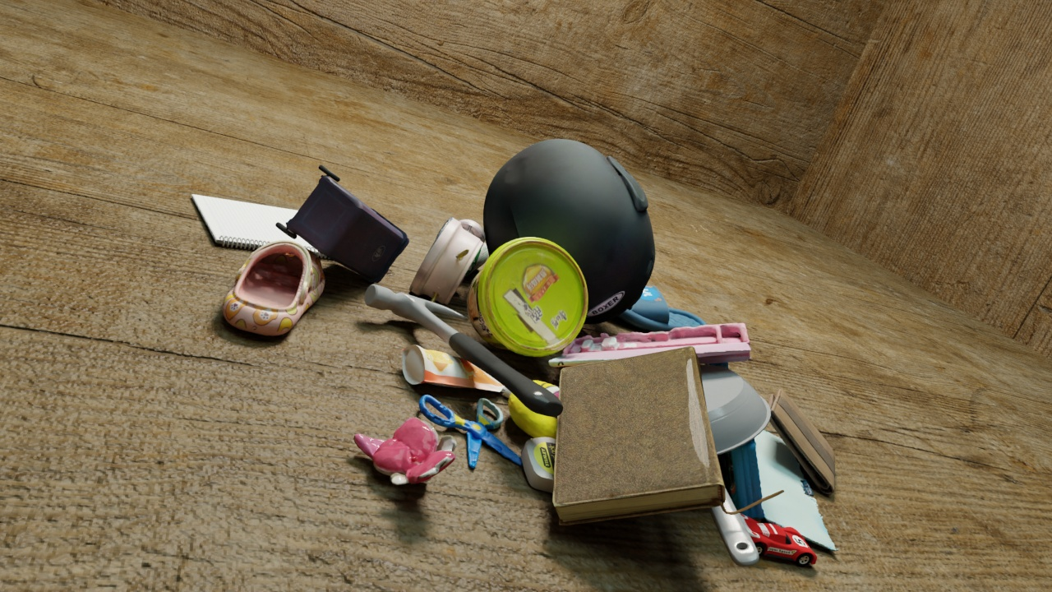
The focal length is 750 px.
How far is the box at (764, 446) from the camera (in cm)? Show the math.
Edges: (723, 366), (817, 545)
Actual span across the view ≈ 23.8 cm
Apparent span = √((817 - 723)² + (545 - 366)²) = 202 px
Depth = focal length · actual span / apparent span = 750 · 23.8 / 202 = 88.4 cm
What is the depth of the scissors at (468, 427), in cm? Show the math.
Edges: (420, 398), (521, 464)
Actual span across the view ≈ 12.2 cm
Apparent span = √((521 - 420)² + (464 - 398)²) = 121 px
Depth = focal length · actual span / apparent span = 750 · 12.2 / 121 = 75.6 cm
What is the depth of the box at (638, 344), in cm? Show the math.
Edges: (550, 359), (750, 347)
Actual span across the view ≈ 24.7 cm
Apparent span = √((750 - 550)² + (359 - 347)²) = 200 px
Depth = focal length · actual span / apparent span = 750 · 24.7 / 200 = 92.6 cm
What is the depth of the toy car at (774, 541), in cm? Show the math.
Edges: (741, 515), (815, 563)
Actual span across the view ≈ 8.7 cm
Apparent span = √((815 - 741)² + (563 - 515)²) = 88 px
Depth = focal length · actual span / apparent span = 750 · 8.7 / 88 = 74.1 cm
